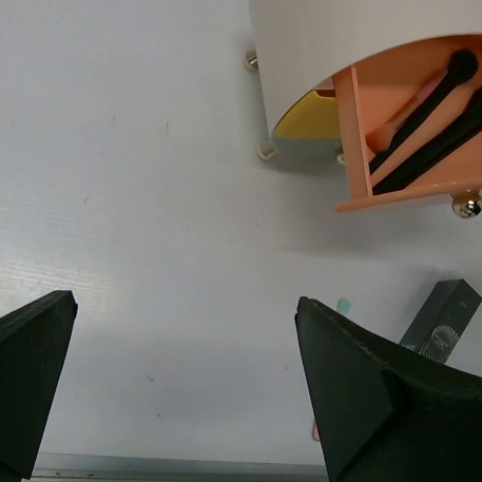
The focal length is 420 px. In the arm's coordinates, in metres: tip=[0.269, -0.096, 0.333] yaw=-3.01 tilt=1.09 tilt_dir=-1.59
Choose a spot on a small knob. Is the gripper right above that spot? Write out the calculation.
Small knob: at (467, 205)
Going straight down, the gripper lands at: (113, 325)
Offset right in the image ≈ 0.266 m
Offset up in the image ≈ 0.095 m
Image right, in the arm's axes = (cos(yaw), sin(yaw)) = (cos(-3.01), sin(-3.01)) = (-0.991, -0.131)
Image up, in the arm's axes = (-sin(yaw), cos(yaw)) = (0.131, -0.991)
Move = offset right * image right + offset up * image up = 0.266 * (-0.991, -0.131) + 0.095 * (0.131, -0.991) = (-0.251, -0.129) m
New position = tip + move = (0.269, -0.096) + (-0.251, -0.129) = (0.018, -0.225) m
Length of the move = sqrt((-0.251)^2 + (-0.129)^2) = 0.282 m
Lined up (within 0.02 m)? 0.282 >= 0.02, so no
